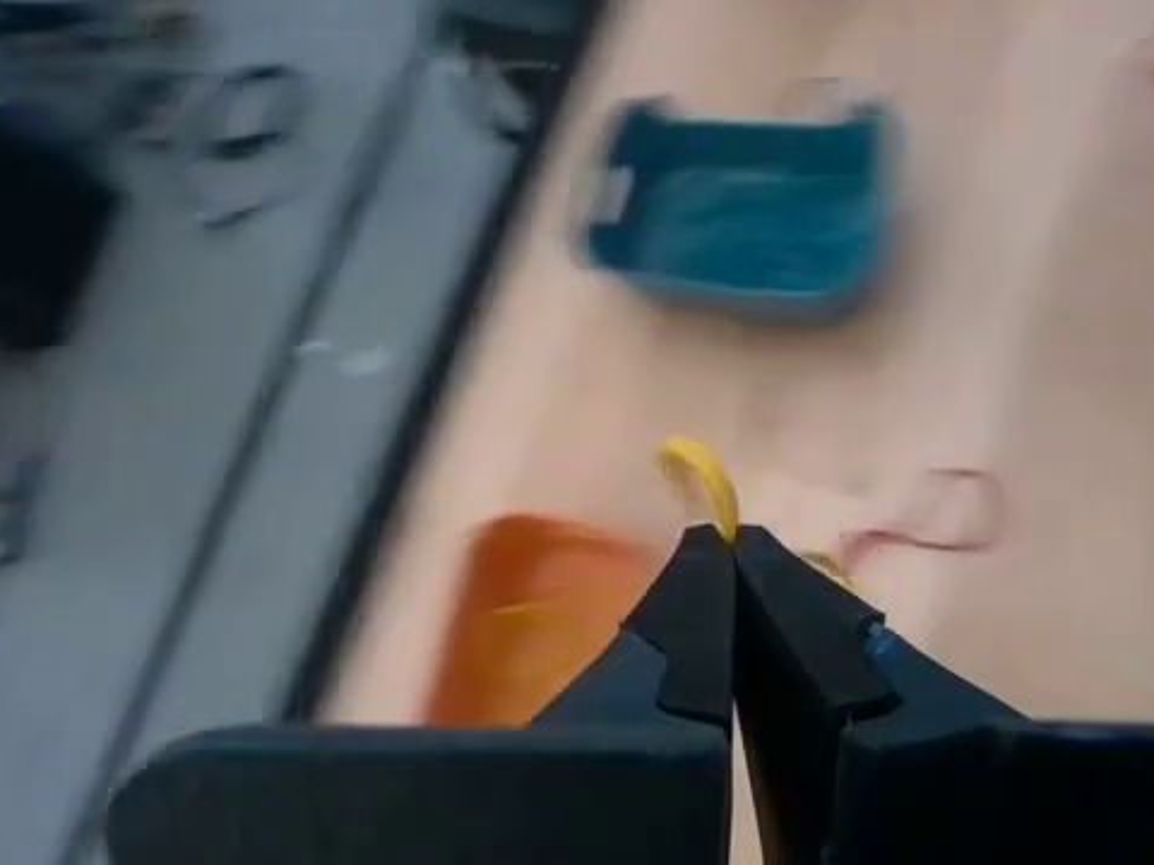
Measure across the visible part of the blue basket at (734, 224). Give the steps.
Actual span ≈ 15.1 cm
Edges: (595, 208), (888, 215)
Span in the image = sqrt((888 - 595)^2 + (215 - 208)^2) = 293 px
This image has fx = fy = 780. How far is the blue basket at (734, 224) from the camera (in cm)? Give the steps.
Depth = focal length * actual span / span in the image = 780 * 15.1 / 293 = 40.2 cm
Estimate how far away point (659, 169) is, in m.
0.440
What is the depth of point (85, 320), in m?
2.041
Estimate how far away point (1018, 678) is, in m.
0.332
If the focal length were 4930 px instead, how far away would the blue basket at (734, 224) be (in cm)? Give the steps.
Depth = focal length * actual span / span in the image = 4930 * 15.1 / 293 = 254.1 cm
